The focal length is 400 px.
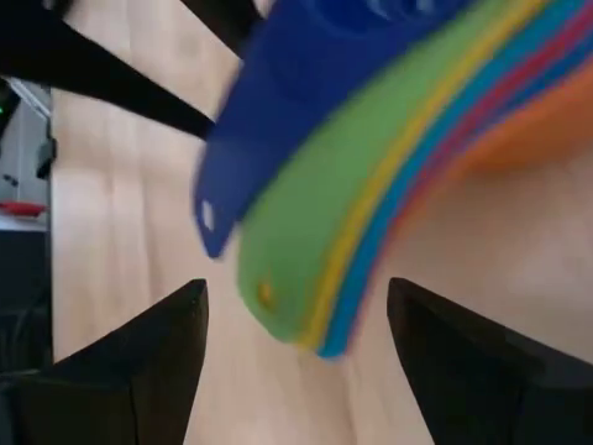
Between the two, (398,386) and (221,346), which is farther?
(221,346)

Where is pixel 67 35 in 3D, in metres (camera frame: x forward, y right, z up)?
(0.091, -0.055, 0.045)

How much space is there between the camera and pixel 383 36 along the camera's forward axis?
0.077 meters

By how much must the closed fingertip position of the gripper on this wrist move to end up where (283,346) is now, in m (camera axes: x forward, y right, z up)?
(0.072, -0.008, -0.038)

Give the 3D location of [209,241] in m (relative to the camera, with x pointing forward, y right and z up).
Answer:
(0.120, -0.027, -0.006)

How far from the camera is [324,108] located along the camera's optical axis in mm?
85

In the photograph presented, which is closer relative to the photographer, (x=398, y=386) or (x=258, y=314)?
(x=258, y=314)

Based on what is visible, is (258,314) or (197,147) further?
(197,147)

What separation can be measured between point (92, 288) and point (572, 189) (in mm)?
333

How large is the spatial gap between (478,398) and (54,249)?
43.3 centimetres

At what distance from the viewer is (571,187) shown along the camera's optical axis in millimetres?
119

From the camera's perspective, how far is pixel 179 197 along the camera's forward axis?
0.251 m

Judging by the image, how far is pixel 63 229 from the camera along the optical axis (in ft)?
1.268

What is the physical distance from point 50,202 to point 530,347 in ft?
1.580

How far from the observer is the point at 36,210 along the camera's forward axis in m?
2.553

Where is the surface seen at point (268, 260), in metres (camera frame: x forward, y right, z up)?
(0.101, -0.007, -0.010)

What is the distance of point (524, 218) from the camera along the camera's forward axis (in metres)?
0.125

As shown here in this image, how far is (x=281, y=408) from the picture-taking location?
17.8 centimetres

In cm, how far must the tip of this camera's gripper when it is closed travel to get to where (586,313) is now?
7.7

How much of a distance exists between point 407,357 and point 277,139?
6.0 cm

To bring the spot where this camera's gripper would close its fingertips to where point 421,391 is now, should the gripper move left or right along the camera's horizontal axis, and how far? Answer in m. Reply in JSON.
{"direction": "right", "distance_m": 0.026}

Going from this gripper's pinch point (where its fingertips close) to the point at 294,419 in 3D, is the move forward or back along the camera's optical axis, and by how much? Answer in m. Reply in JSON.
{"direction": "forward", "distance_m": 0.063}

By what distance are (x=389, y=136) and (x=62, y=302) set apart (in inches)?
15.41

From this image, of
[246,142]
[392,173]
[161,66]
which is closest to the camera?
[392,173]

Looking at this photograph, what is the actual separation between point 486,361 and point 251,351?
14.1 centimetres

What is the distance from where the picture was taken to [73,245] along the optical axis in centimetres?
36.4

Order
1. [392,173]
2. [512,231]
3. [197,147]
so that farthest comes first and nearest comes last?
1. [197,147]
2. [512,231]
3. [392,173]
